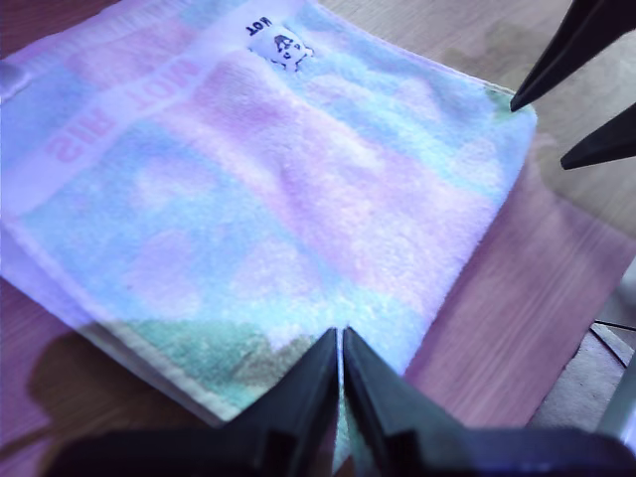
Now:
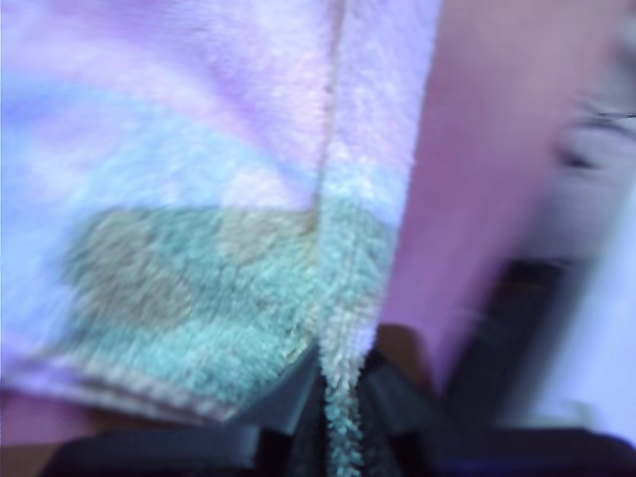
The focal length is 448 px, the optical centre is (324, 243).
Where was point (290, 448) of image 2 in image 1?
on the gripper
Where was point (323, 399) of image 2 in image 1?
on the gripper
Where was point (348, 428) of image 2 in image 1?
moved
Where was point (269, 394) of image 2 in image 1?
on the gripper
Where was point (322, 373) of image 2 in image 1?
on the gripper
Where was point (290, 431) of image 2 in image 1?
on the gripper
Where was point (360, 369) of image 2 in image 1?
on the gripper
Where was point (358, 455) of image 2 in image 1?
on the gripper
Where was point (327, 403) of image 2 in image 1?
on the gripper
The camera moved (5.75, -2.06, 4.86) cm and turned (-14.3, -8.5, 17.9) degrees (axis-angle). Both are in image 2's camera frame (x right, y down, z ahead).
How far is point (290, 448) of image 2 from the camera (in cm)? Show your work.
Same point in image 1: it moves with the camera, so can't triangulate
Depth ≈ 7.3 cm
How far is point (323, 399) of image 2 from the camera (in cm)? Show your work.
Same point in image 1: it moves with the camera, so can't triangulate
Depth ≈ 10.2 cm
